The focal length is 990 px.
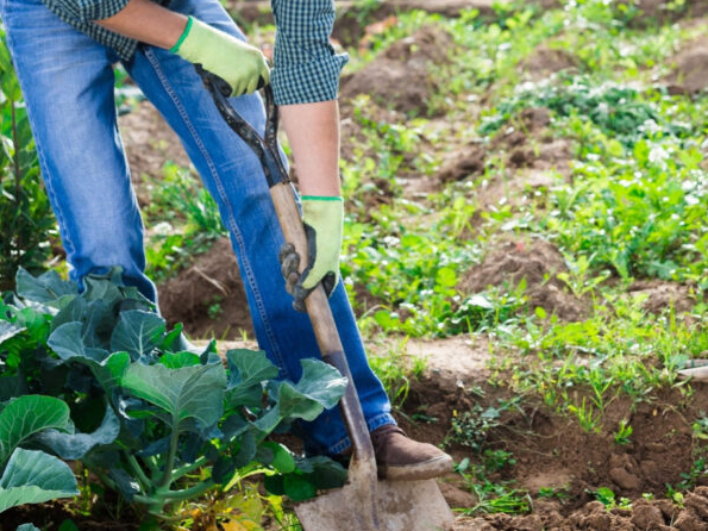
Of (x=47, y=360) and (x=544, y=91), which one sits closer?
(x=47, y=360)

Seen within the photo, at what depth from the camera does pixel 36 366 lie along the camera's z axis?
2069 mm

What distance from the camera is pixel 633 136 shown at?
12.9 ft

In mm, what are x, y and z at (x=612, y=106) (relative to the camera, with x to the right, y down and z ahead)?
(1060, -653, 4112)

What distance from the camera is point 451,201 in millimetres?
3789

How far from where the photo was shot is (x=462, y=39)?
17.7 ft

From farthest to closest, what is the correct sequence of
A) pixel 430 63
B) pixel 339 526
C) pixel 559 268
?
pixel 430 63 > pixel 559 268 > pixel 339 526

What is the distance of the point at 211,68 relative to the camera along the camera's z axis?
7.17ft

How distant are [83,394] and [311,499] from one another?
1.67ft

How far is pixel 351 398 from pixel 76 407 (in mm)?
569

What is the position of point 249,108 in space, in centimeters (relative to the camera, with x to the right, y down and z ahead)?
(-25, -37, 233)

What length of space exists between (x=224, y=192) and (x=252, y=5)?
4556mm

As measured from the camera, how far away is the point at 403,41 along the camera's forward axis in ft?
17.2

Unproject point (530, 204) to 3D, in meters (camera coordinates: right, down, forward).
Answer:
(0.62, -0.22, 3.51)

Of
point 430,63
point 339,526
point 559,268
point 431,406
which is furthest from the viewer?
point 430,63

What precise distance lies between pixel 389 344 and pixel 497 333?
11.9 inches

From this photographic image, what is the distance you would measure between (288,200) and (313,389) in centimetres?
50

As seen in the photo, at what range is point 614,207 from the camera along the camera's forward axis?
10.6 ft

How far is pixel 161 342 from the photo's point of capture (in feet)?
6.87

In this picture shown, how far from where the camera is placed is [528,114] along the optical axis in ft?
13.9

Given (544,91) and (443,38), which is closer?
(544,91)

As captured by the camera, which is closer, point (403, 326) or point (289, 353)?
point (289, 353)

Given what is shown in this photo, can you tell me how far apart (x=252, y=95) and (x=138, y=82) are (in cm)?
29
